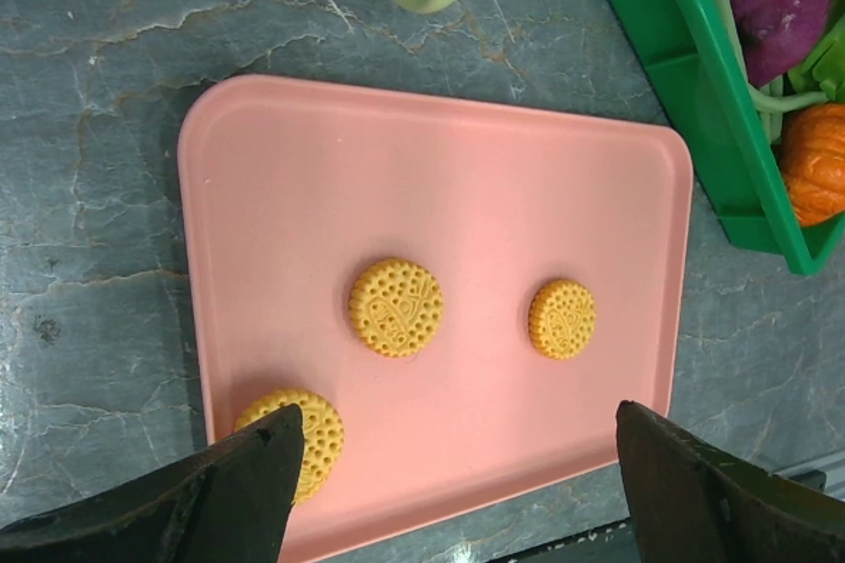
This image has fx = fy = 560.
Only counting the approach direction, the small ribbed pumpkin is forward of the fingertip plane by 0.233 m.
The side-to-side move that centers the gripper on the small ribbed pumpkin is 0.229 m right.
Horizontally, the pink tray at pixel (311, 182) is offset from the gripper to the left.
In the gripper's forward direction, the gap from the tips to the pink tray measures 0.132 m.
